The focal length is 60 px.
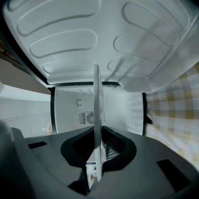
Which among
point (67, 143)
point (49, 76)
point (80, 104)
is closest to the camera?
point (67, 143)

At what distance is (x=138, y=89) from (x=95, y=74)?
5.91 inches

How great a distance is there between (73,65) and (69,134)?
0.145 meters

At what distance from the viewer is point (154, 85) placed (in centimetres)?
16.2

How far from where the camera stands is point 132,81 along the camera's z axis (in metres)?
0.172

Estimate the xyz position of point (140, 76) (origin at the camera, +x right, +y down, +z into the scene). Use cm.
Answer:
(14.4, -8.0, 17.4)

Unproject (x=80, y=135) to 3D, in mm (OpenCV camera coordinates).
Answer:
(-24, 46, 66)

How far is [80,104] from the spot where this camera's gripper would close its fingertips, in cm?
26.2

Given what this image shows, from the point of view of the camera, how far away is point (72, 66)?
128 mm

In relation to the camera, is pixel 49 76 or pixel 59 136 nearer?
pixel 59 136

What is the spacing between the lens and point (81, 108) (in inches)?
13.58

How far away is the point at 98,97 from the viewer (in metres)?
0.095

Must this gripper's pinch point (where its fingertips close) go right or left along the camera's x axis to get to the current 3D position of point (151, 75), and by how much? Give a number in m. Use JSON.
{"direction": "right", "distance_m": 0.195}

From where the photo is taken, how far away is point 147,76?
17.1 centimetres

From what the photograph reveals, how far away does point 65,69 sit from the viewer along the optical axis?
13.2 cm

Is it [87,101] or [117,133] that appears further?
[87,101]

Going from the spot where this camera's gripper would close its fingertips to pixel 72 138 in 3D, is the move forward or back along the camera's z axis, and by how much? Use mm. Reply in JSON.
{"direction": "back", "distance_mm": 50}

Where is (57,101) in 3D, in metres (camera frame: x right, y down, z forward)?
(-0.188, 0.009, 0.231)

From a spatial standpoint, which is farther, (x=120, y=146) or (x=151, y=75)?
(x=151, y=75)

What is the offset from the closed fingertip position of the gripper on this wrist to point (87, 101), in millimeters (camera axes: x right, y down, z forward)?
(-70, -40, 244)

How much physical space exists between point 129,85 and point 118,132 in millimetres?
149

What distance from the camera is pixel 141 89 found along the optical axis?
0.169 meters

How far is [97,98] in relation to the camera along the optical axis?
9.4cm

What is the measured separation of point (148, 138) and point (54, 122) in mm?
302

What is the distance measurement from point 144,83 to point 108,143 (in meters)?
0.213

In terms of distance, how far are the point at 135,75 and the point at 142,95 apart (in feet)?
0.452

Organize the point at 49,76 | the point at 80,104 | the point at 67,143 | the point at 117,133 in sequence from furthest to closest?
the point at 80,104
the point at 49,76
the point at 117,133
the point at 67,143
